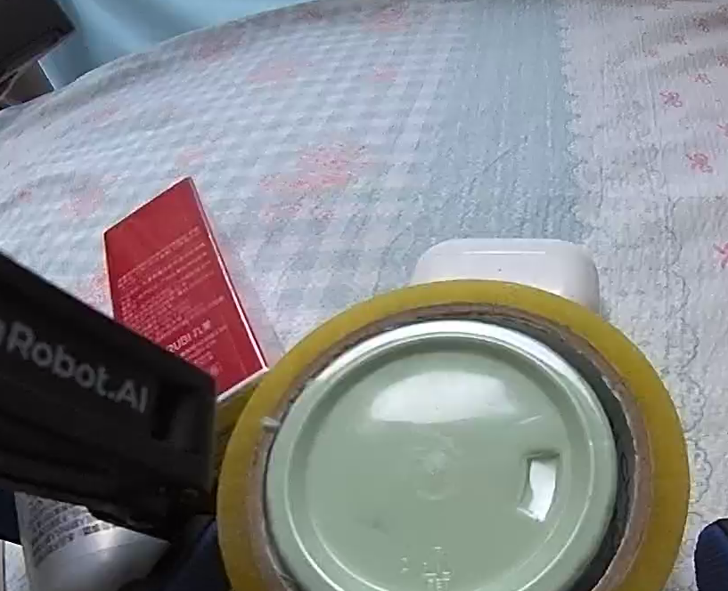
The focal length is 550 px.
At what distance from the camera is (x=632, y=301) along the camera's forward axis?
0.496 feet

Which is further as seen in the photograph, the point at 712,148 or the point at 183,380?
the point at 712,148

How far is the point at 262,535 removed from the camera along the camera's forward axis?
0.095 metres

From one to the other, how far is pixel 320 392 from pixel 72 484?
0.166ft

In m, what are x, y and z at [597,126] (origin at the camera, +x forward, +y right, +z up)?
(0.212, 0.096, 0.076)

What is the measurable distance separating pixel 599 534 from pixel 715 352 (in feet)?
0.277

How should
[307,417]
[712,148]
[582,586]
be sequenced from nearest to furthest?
[582,586], [307,417], [712,148]

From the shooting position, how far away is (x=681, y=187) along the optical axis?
0.175 meters

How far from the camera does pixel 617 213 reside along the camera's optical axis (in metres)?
0.179

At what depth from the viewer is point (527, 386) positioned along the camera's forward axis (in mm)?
93

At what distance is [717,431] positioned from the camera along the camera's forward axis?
11.7cm

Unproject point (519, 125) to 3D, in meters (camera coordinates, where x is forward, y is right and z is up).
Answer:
(0.226, 0.065, 0.077)

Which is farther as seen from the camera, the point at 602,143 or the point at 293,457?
the point at 602,143

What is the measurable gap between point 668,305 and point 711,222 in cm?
4.4

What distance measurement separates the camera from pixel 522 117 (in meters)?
0.229

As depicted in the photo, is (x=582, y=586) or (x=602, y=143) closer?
(x=582, y=586)

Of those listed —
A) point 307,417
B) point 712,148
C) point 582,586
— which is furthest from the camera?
point 712,148

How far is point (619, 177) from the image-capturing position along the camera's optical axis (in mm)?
190

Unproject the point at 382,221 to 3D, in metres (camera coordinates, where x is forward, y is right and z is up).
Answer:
(0.211, 0.007, 0.029)

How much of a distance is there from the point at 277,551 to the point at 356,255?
0.411 feet

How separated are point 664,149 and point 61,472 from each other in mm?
223

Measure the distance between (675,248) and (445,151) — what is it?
0.107 m

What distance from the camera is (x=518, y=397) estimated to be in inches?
3.63
